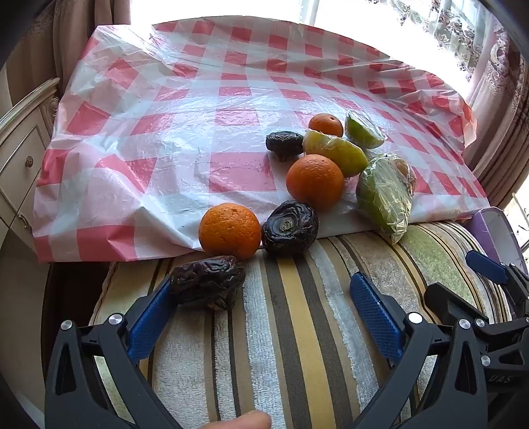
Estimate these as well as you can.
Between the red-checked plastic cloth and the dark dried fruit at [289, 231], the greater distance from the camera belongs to the red-checked plastic cloth.
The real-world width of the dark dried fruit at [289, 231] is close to four centimetres.
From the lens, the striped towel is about eight centimetres away.
